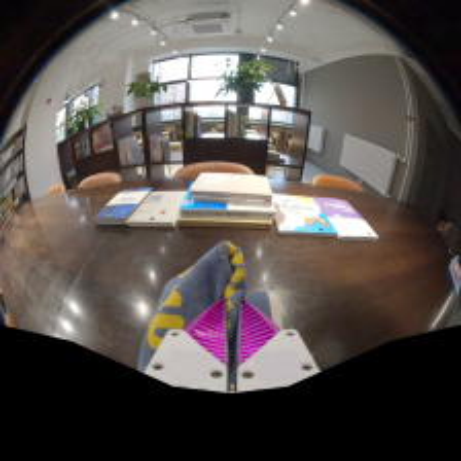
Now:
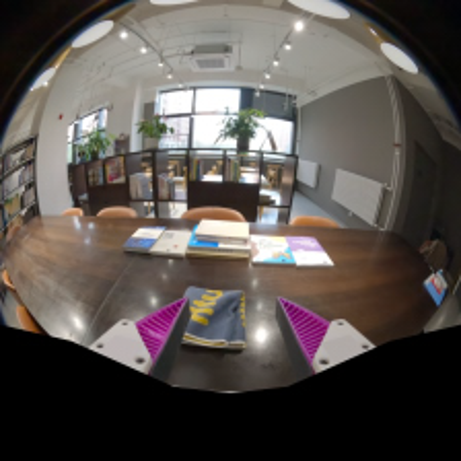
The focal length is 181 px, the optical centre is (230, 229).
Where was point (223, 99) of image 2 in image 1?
[221, 65]
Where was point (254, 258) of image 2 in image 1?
[280, 226]
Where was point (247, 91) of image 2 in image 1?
[247, 56]
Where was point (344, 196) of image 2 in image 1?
[354, 163]
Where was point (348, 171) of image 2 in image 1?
[358, 138]
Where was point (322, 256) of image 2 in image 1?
[363, 225]
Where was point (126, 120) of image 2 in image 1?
[118, 93]
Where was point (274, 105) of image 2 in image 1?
[276, 70]
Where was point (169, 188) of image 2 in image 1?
[163, 149]
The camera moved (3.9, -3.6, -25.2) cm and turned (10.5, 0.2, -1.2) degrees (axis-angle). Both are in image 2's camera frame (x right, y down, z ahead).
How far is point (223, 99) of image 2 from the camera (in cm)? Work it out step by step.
Match in image 1: (221, 65)
Lens distortion: too large to triangulate
Estimated depth ~ 490.7 cm
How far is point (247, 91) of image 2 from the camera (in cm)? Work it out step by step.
Match in image 1: (247, 56)
Lens distortion: too large to triangulate
Estimated depth ~ 471.9 cm
